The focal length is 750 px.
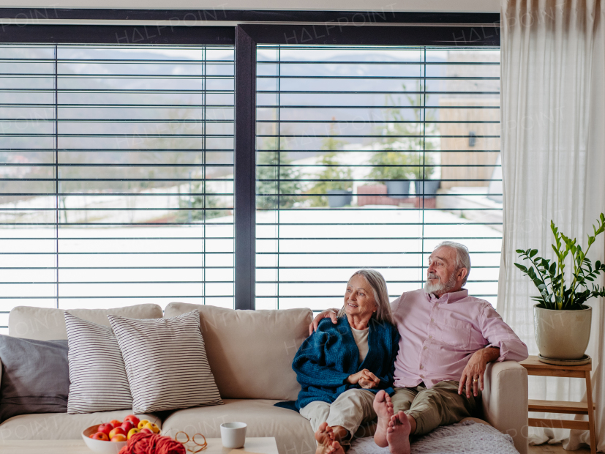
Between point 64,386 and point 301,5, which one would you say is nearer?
point 64,386

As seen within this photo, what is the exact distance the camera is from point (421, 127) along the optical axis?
4124mm

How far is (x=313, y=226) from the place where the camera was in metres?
4.12

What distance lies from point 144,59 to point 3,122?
833mm

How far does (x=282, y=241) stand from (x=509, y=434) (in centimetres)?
157

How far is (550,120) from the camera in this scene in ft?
13.1

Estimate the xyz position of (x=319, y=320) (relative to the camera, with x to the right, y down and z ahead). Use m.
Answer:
(0.08, 0.44, 3.57)

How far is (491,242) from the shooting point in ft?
13.8

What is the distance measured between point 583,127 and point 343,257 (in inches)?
57.2

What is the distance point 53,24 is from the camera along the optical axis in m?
3.88

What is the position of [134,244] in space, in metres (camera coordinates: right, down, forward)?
(-0.93, 0.09, 4.09)

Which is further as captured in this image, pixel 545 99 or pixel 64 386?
pixel 545 99

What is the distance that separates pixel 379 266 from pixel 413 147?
685mm

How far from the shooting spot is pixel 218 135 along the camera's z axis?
4.06 meters

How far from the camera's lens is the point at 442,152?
4.16m

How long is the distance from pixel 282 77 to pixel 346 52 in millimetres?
378

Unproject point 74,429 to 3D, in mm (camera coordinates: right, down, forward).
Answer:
(-933, 826, 3063)

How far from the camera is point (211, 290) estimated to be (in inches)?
164

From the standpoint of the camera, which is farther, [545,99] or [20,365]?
[545,99]

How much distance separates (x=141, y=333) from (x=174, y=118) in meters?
1.26

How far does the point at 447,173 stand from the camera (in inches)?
164
